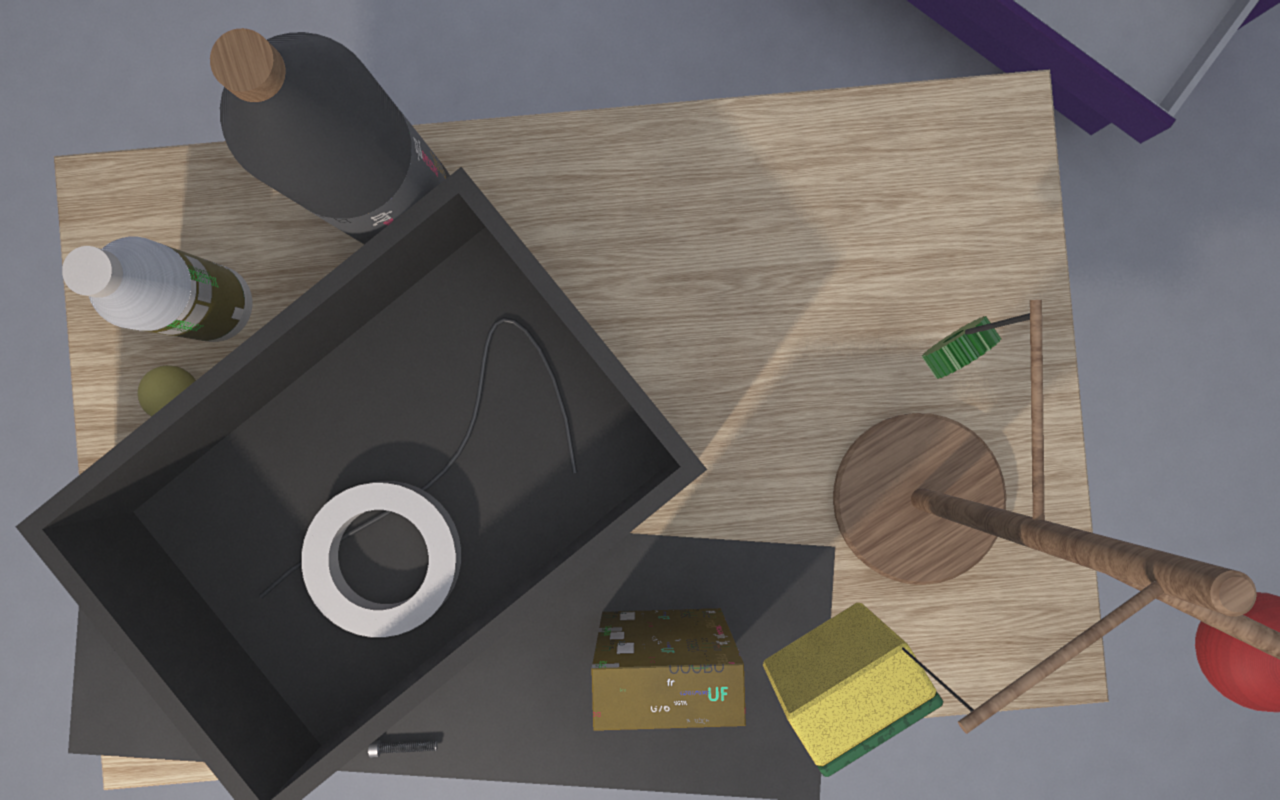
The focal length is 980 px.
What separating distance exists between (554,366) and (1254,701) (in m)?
0.504

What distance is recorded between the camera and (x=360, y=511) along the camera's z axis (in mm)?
737

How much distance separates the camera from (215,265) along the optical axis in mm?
729

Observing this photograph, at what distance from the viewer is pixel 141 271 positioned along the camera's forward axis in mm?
624

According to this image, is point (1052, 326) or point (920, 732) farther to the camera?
point (920, 732)

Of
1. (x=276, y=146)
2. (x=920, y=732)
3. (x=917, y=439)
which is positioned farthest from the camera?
(x=920, y=732)

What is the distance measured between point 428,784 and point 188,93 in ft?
3.895

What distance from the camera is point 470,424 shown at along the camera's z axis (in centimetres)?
76.2

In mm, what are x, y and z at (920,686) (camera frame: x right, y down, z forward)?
(142, 145, 497)

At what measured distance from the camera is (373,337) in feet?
2.517

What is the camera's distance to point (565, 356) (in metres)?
0.767

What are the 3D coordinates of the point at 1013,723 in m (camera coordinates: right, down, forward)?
(0.603, 0.523, 1.581)

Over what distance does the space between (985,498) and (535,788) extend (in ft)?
3.550

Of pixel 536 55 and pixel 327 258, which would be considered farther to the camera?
pixel 536 55

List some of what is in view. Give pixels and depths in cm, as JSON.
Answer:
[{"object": "ball", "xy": [162, 387], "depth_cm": 72.8}, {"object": "sponge", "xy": [849, 687], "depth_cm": 49.7}]

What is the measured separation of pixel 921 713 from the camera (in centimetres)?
49.7

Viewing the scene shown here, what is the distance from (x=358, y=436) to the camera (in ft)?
2.514

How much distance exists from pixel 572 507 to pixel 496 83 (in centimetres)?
103.9
